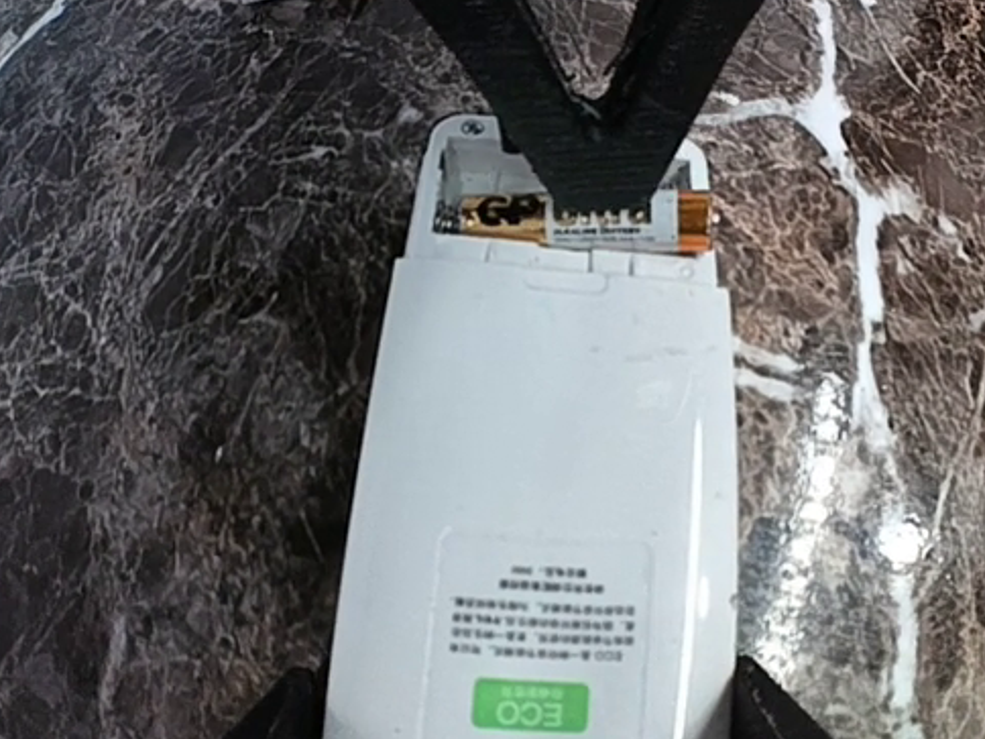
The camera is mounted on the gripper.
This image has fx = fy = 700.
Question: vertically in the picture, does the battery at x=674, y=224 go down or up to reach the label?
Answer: down

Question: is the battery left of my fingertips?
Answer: no

